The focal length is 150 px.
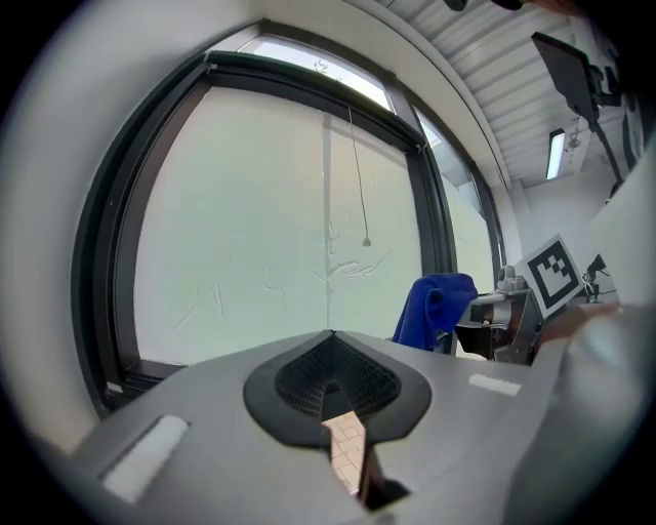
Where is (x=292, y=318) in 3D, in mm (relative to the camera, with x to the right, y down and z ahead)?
(-75, 120, 300)

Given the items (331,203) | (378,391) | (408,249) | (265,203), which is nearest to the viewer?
(378,391)

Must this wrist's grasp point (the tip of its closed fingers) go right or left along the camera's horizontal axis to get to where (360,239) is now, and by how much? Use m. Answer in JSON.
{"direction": "right", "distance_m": 0.074}

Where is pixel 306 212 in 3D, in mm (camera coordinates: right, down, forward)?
(-51, -108, 343)

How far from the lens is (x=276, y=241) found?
305mm

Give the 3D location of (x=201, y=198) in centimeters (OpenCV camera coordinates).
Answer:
(-25.2, -12.1, 24.2)

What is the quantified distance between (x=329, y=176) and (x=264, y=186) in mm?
173

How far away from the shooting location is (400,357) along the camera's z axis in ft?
0.231

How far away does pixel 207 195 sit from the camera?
0.248 m

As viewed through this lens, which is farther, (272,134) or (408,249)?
(408,249)

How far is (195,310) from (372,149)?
694 mm

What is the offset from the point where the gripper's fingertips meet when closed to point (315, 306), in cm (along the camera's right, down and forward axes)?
(-3.8, 4.7, 21.6)

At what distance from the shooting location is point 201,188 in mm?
243

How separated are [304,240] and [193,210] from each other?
23.7 centimetres

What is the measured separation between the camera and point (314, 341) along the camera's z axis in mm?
91

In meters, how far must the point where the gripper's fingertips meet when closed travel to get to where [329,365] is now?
0.026

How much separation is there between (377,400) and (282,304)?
0.262m

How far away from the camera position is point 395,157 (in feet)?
1.804

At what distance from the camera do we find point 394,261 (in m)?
0.453

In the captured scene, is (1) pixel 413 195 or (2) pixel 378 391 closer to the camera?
(2) pixel 378 391

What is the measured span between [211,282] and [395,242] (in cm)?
49.0

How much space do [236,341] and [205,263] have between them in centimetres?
15.8

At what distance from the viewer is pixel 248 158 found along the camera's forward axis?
29.2cm

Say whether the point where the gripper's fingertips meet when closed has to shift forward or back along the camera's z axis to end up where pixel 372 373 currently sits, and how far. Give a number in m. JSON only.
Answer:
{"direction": "back", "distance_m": 0.041}

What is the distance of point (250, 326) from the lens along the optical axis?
26.2 centimetres

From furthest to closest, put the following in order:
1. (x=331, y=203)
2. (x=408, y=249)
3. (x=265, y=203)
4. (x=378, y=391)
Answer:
1. (x=408, y=249)
2. (x=331, y=203)
3. (x=265, y=203)
4. (x=378, y=391)

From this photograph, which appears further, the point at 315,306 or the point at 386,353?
the point at 315,306
